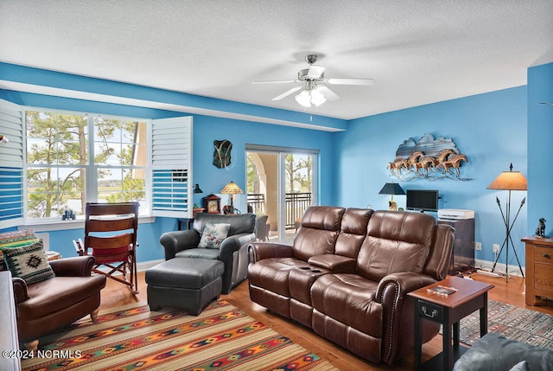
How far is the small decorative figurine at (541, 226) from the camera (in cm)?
339.8
